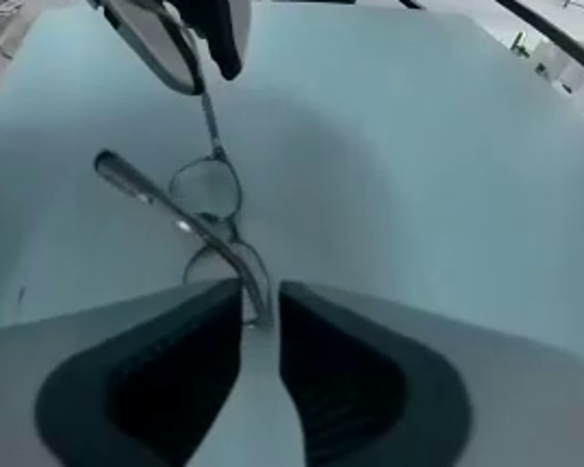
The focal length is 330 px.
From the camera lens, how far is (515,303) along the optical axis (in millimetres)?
258

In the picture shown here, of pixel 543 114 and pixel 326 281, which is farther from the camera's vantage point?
pixel 543 114

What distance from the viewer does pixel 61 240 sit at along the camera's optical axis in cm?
20.9

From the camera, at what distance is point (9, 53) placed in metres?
1.25

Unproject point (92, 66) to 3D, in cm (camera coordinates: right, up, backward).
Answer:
(-22.4, 17.2, -29.1)

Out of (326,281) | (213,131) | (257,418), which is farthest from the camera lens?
(213,131)

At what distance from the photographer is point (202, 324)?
3.78 inches

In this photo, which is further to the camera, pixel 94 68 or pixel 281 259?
pixel 94 68

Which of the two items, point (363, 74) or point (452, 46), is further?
point (452, 46)

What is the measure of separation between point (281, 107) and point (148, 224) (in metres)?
0.18

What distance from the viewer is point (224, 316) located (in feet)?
0.36

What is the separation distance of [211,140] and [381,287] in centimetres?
18.7

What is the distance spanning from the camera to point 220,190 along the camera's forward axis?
0.26 meters

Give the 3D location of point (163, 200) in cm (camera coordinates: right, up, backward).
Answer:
(-9.8, 2.2, -24.2)

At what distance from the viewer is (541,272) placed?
0.908 feet

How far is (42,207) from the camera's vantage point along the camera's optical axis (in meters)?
0.21

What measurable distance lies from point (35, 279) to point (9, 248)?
33 millimetres

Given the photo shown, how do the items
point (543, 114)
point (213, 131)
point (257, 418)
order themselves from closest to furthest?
point (257, 418) → point (213, 131) → point (543, 114)

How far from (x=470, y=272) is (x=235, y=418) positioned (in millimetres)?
203

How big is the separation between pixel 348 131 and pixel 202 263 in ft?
0.64

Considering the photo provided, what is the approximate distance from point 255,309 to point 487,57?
57.6 cm

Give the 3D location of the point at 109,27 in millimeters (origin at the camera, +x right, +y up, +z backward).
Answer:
(-242, 256, -330)

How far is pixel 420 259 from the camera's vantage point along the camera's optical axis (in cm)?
26.3
